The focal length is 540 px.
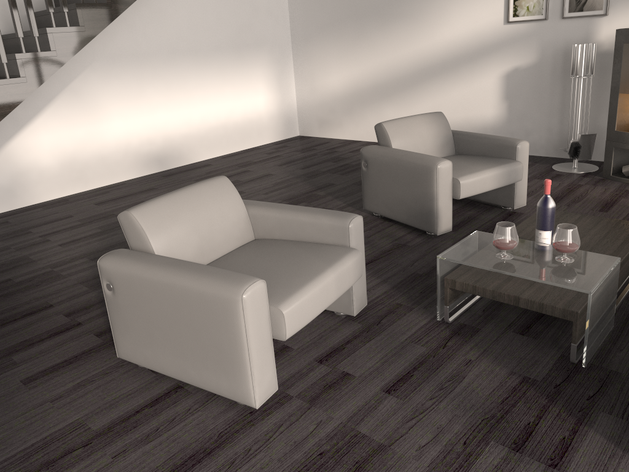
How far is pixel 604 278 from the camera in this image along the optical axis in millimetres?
2219

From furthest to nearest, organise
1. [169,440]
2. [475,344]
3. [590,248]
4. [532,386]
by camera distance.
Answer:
[590,248] > [475,344] > [532,386] > [169,440]

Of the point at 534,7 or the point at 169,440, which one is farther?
the point at 534,7

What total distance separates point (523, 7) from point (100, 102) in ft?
14.5

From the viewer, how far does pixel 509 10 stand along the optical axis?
5481 millimetres

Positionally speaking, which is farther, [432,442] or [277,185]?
[277,185]

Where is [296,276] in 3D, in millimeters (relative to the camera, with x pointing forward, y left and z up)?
(2283, 73, -260)

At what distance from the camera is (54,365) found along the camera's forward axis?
2546 mm

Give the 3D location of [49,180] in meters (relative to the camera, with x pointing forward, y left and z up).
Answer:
(5.46, 2.66, 0.35)

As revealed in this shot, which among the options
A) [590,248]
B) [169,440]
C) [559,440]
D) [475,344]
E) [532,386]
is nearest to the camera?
[559,440]

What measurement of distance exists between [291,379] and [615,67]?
12.7 ft

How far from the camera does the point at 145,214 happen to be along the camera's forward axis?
7.89 feet

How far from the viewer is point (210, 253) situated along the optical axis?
261 cm

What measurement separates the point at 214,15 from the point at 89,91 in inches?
73.6

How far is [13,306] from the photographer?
319 centimetres

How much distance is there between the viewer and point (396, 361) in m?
2.37

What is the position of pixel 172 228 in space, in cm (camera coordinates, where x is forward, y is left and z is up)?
(246, 64, -6)

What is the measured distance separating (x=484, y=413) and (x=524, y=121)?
4373mm

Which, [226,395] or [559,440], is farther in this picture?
[226,395]

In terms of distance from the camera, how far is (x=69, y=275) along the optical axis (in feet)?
11.8

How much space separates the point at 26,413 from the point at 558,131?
5.18 m

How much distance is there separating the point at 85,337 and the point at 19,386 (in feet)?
1.38

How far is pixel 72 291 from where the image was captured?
334 centimetres
